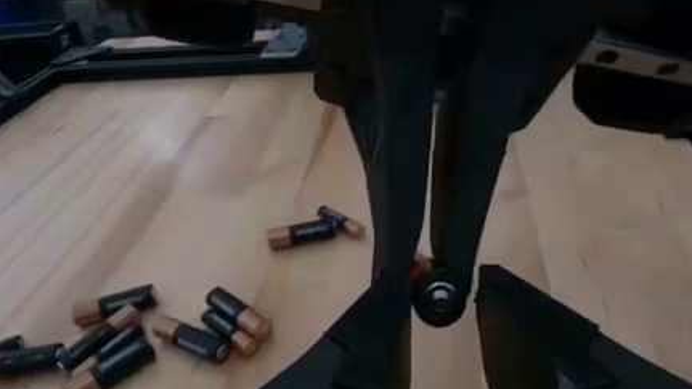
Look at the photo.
Give me the range from the camera to pixel <506, 354>. No need to be exact. Reply in plain English. Depth: 0.08 meters.
Estimate the camera's range to pixel <601, 31>. No need to be exact. Reply in plain English. Pixel <601, 31> sits about 0.15 meters away.
From this vantage point, how far off is pixel <4, 222>? No need to be exact. Reply in plain English. Looks like 0.45 meters.
For this image, determine the depth of pixel <405, 47>. No need to be exact. Reply in plain English. I'd estimate 0.12 meters.
Find the depth of pixel <302, 270>. No need to be exact. Reply in plain English. It's roughly 0.35 meters from the lens.
Need depth of pixel <114, 232> from the camera. No need to be exact. Reply in plain English. Roughly 0.42 meters.
Estimate the true distance between pixel <405, 47> and pixel <302, 270>. No need to be exact. Reply in plain English. Around 0.25 meters, point to point.
What depth does the camera see pixel <578, 134> at? No need to be exact. Reply in plain English. Around 0.46 meters.
